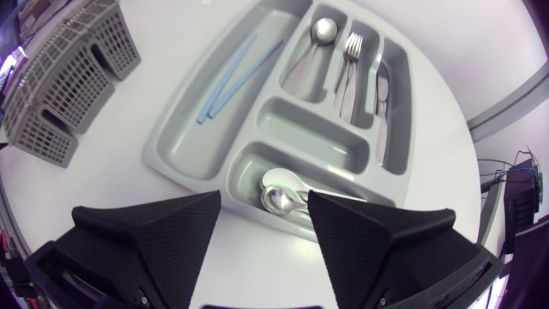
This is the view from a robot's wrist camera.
[request] Work out which of the metal spoon at (281, 203) and the knife at (382, 86) is closer to the camera.
Options: the knife | the metal spoon
[reply] the metal spoon
[request] How far into the scene is the white spoon at (278, 179), counting from the camera?
Options: 0.346 meters | 0.192 meters
[reply] 0.192 meters
[request] Find the depth of the surface at (143, 194).
Options: 0.048 meters | 0.183 meters | 0.024 meters | 0.093 meters
[reply] 0.183 meters
[request] What's the depth to the fork at (350, 59)?
Options: 0.152 meters | 0.543 meters | 0.288 meters | 0.081 meters
[reply] 0.288 meters
[request] Guess how far the surface at (156, 84) is from the lens.
Options: 0.230 meters | 0.148 meters
[reply] 0.230 meters
[request] If I'm looking through this camera, how far away is the surface at (359, 274)?
Options: 0.054 meters | 0.014 meters | 0.027 meters | 0.107 meters
[reply] 0.054 meters
